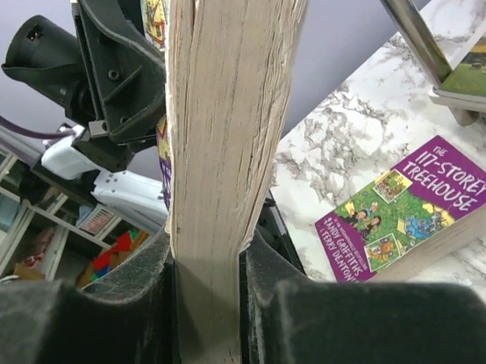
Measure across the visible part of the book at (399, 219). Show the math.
Actual size ~ 19.6 cm
Edge pixels: (330, 261), (485, 170)
Size in the image = sqrt((485 - 330)**2 + (261 - 170)**2) = 180 px
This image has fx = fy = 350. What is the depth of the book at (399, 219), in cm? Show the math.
Distance from the camera = focal length * actual size / size in the image = 350 * 19.6 / 180 = 38.1 cm
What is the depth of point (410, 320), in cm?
3.1
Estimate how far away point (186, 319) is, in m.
0.10
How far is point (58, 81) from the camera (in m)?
0.28
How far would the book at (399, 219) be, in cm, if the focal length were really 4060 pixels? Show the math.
Distance from the camera = focal length * actual size / size in the image = 4060 * 19.6 / 180 = 442.1 cm
